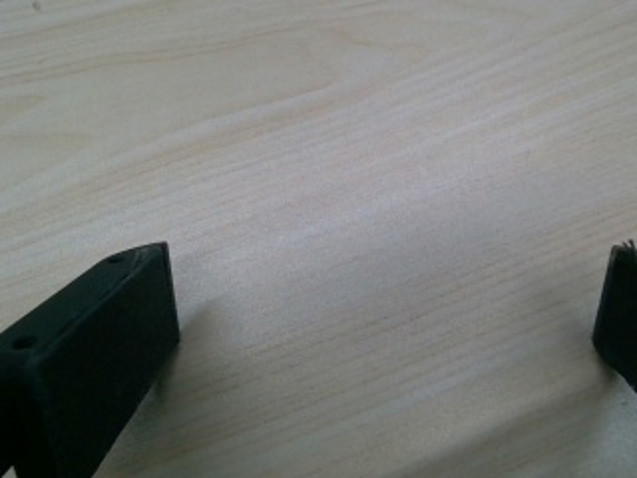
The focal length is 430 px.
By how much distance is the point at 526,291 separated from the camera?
0.326 feet

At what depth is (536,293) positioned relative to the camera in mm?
99

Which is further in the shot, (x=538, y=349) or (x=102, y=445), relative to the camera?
(x=538, y=349)

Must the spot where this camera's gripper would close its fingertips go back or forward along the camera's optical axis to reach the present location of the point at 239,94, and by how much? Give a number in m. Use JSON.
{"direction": "forward", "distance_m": 0.021}

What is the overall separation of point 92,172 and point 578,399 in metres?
0.134

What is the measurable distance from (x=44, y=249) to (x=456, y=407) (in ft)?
0.351

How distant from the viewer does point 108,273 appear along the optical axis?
75 millimetres

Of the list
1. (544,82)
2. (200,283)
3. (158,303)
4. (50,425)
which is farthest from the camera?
(544,82)

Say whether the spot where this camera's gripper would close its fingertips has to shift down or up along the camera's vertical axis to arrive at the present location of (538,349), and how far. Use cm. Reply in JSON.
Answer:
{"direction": "down", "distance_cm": 1.7}

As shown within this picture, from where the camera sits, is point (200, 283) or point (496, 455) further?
point (200, 283)

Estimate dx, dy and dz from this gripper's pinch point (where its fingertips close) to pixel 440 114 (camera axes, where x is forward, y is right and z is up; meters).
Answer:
(0.012, 0.019, 0.044)

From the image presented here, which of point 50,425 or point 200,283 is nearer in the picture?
point 50,425

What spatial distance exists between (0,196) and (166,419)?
0.259 feet

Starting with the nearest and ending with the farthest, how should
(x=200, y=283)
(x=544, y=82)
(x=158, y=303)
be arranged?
(x=158, y=303), (x=200, y=283), (x=544, y=82)

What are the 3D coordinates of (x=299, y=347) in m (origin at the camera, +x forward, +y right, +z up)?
(0.098, -0.004, -0.025)

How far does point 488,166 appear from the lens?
0.380 feet

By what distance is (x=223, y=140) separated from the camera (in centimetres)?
12.6

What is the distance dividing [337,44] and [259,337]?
9.7 cm

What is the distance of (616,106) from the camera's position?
0.122m

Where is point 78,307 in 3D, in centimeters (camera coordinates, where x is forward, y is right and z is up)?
(6.6, -3.5, -1.0)

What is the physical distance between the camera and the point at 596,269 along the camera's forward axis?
10.0cm

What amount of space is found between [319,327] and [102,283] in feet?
0.153

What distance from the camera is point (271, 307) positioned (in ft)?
0.337

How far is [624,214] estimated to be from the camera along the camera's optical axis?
10.6 cm

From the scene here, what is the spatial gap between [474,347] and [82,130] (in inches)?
4.89

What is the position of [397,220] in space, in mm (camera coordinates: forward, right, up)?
(111, 20, 5)

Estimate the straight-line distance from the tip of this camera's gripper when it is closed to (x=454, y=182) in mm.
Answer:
30
